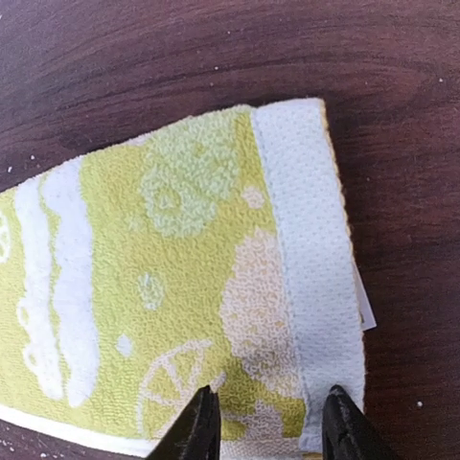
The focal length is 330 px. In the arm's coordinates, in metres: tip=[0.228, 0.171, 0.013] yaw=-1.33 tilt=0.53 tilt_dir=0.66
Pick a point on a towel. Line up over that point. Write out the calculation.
Towel: at (174, 263)
Spot straight below the gripper: (270, 402)
Error right in the image ~ -0.030 m
Error up in the image ~ 0.045 m
Image right, in the arm's axes = (cos(yaw), sin(yaw)) = (cos(-1.33), sin(-1.33)) = (0.238, -0.971)
Image up, in the arm's axes = (-sin(yaw), cos(yaw)) = (0.971, 0.238)
Move = error right * image right + error up * image up = -0.030 * (0.238, -0.971) + 0.045 * (0.971, 0.238) = (0.037, 0.040) m
New position = tip + move = (0.228, 0.171) + (0.037, 0.040) = (0.265, 0.211) m
Length of the move = sqrt(0.037**2 + 0.040**2) = 0.054 m
Lined up before the move (within 0.02 m)? 0.054 >= 0.02, so no
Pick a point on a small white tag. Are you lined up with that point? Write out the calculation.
Small white tag: at (368, 318)
Spot straight below the gripper: (270, 402)
Error right in the image ~ 0.029 m
Error up in the image ~ 0.026 m
Image right, in the arm's axes = (cos(yaw), sin(yaw)) = (cos(-1.33), sin(-1.33)) = (0.238, -0.971)
Image up, in the arm's axes = (-sin(yaw), cos(yaw)) = (0.971, 0.238)
Move = error right * image right + error up * image up = 0.029 * (0.238, -0.971) + 0.026 * (0.971, 0.238) = (0.032, -0.022) m
New position = tip + move = (0.228, 0.171) + (0.032, -0.022) = (0.260, 0.149) m
Length of the move = sqrt(0.032**2 + (-0.022)**2) = 0.039 m
Lined up (within 0.02 m)? 0.039 >= 0.02, so no
